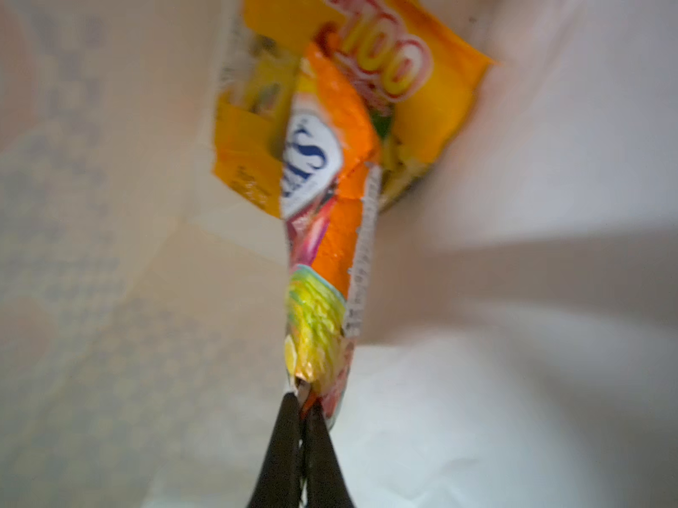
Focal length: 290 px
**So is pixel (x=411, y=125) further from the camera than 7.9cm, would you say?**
yep

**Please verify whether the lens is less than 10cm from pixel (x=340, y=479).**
yep

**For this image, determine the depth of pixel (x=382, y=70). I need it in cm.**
16.8

